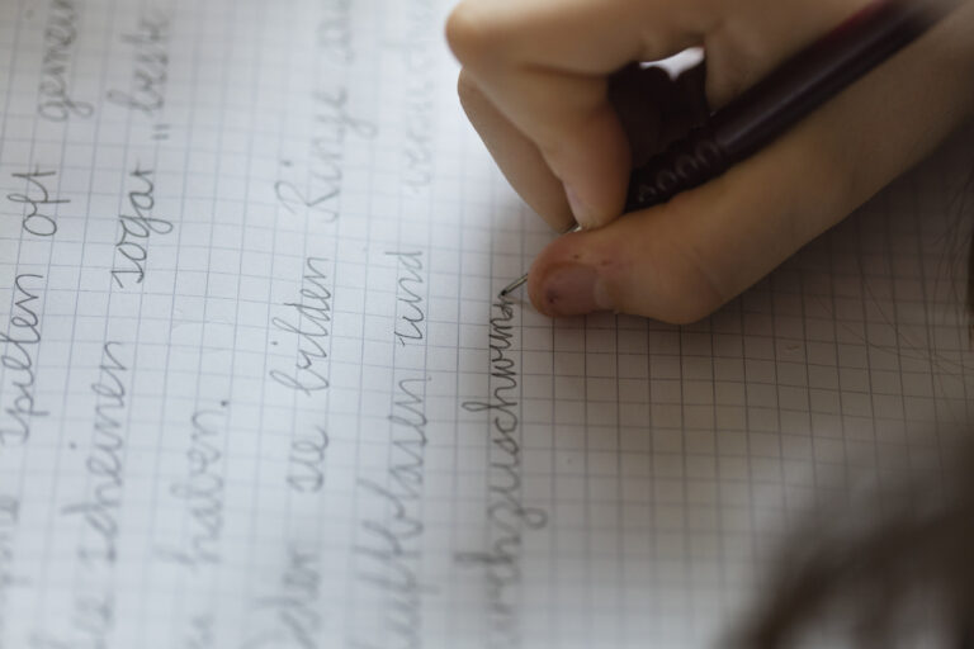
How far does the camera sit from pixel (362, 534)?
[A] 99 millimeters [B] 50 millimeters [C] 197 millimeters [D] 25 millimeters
[C]
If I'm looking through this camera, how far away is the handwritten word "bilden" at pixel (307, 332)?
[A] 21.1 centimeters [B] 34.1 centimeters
[A]
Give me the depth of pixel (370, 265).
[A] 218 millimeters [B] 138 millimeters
[A]
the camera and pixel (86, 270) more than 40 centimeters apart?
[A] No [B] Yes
[A]
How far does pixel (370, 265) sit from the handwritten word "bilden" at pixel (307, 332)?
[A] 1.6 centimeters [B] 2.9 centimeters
[A]
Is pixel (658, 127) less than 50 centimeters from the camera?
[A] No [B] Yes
[B]
